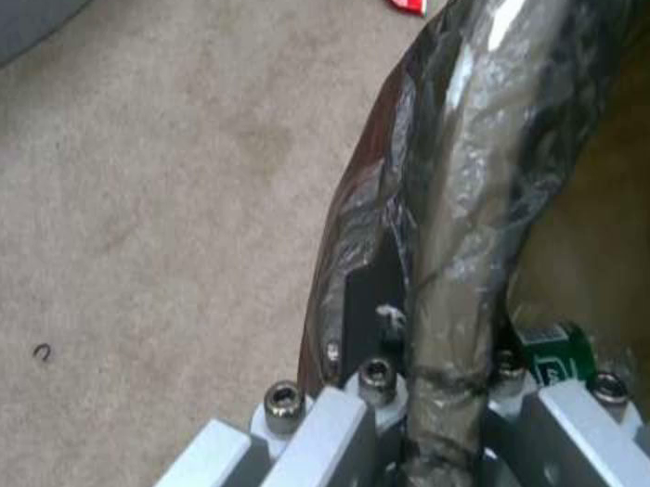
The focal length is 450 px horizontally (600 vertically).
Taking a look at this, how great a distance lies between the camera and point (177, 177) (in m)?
0.529

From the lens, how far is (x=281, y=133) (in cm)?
57.3

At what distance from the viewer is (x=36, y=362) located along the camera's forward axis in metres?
0.409

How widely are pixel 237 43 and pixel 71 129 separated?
232 millimetres

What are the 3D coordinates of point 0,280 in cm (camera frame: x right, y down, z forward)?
(-31.3, 2.7, 44.6)

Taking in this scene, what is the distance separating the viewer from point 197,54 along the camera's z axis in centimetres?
63.4

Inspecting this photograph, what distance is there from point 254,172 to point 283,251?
0.094 meters

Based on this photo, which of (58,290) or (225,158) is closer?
(58,290)

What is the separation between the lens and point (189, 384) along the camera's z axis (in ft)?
1.360

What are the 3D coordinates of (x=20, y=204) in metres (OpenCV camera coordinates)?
(-0.323, -0.031, 0.492)

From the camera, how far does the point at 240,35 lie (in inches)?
25.94

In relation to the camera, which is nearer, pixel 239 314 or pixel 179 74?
pixel 239 314

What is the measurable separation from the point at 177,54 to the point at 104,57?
0.306ft

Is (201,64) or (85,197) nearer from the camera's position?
(85,197)

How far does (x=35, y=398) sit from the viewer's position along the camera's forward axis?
39.4 cm

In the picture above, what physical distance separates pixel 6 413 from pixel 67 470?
6.9 cm

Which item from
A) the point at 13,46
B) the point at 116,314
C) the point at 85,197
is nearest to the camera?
the point at 116,314

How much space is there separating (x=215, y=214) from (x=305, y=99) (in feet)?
0.598

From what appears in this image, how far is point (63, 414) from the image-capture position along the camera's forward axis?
39.0 centimetres

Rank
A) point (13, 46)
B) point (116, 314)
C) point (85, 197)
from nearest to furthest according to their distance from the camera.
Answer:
point (116, 314) → point (85, 197) → point (13, 46)

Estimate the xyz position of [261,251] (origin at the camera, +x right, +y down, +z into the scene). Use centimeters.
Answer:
(-6.8, 0.7, 49.0)

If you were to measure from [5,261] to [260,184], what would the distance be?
0.857ft

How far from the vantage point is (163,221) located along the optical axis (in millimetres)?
497
